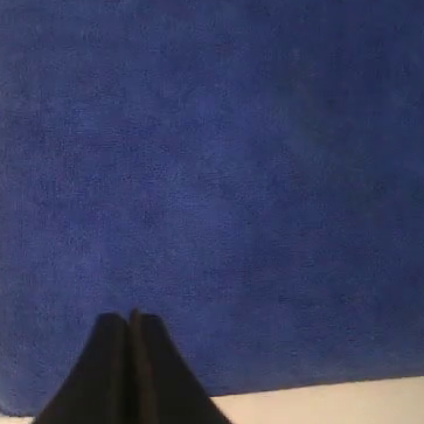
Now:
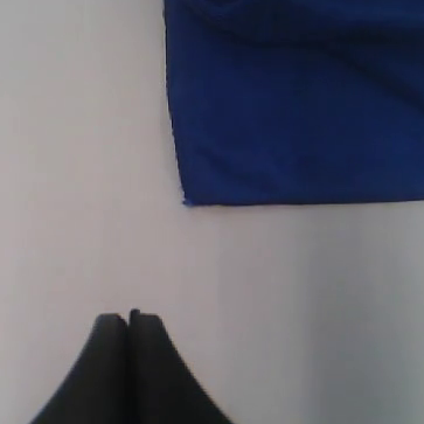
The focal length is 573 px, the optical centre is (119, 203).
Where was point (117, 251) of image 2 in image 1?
out of view
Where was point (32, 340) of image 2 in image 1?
out of view
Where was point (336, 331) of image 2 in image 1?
out of view
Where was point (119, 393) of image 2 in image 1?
on the gripper
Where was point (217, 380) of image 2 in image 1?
out of view
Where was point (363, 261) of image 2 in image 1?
out of view
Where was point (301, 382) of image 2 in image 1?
out of view
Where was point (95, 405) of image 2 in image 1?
on the gripper
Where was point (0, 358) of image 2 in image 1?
out of view
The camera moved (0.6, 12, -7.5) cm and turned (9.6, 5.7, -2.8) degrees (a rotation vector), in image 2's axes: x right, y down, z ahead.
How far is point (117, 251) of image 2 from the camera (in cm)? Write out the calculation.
Same point in image 1: out of view, so can't triangulate
Depth ≈ 32.0 cm
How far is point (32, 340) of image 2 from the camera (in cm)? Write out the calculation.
Same point in image 1: out of view, so can't triangulate
Depth ≈ 30.5 cm
